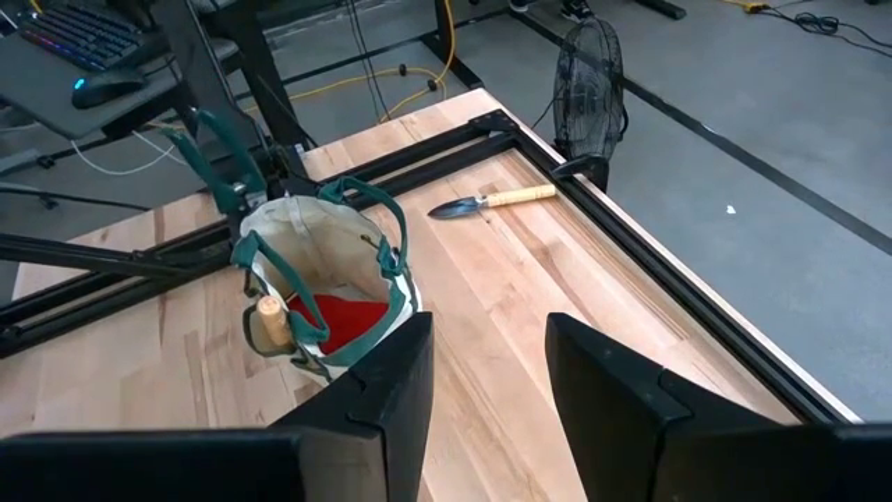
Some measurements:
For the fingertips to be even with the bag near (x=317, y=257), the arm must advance 36.0 cm.
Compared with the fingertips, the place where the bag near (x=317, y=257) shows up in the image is higher.
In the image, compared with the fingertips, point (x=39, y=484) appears lower.
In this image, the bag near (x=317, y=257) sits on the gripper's left.
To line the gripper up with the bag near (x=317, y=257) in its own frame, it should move 16.1 cm left and 12.4 cm down.
